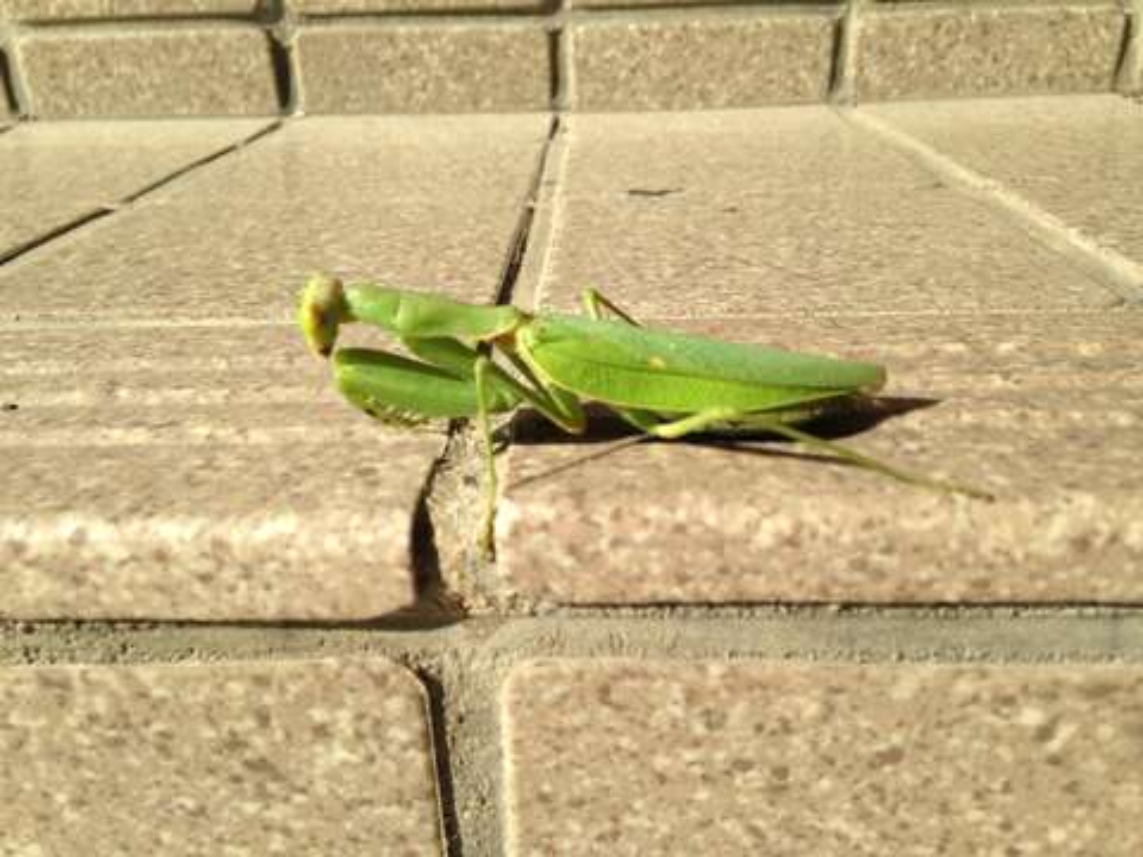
Let me know the length of the gray brick located at <148, 72>. Answer: Looks like 79 millimeters.
how big is the green praying mantis lengthwise Answer: It measures roughly 97 millimeters.
The green praying mantis is how far from the camera? Answer: It's about 201 millimeters away.
